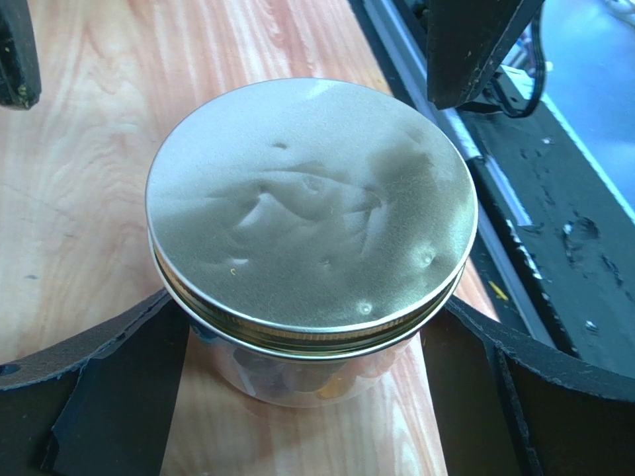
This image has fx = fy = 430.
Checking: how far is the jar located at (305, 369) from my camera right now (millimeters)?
The camera is 101 millimeters from the jar located at (305, 369).
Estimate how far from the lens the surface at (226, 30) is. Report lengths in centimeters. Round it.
The camera is 27 centimeters from the surface at (226, 30).
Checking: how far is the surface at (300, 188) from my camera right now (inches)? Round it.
I'd estimate 4 inches.
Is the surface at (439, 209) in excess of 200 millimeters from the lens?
No
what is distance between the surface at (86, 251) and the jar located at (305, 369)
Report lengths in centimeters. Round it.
10 centimeters or so.
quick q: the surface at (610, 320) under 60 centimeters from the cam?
Yes
